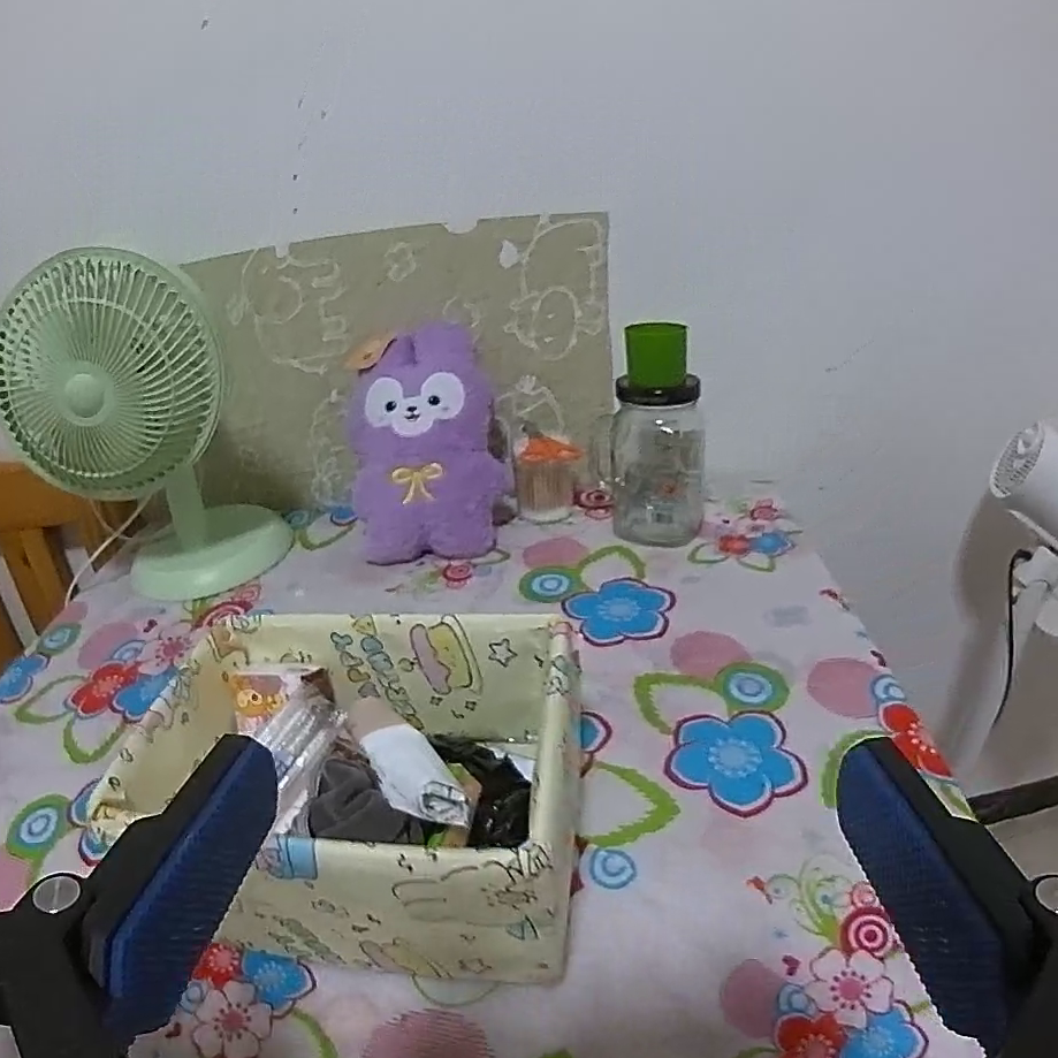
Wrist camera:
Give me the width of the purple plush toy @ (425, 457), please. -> 123 millimeters
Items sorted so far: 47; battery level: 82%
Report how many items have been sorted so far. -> 47 items have been sorted so far.
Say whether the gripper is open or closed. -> Open
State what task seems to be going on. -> Tidying or sorting tabletop items
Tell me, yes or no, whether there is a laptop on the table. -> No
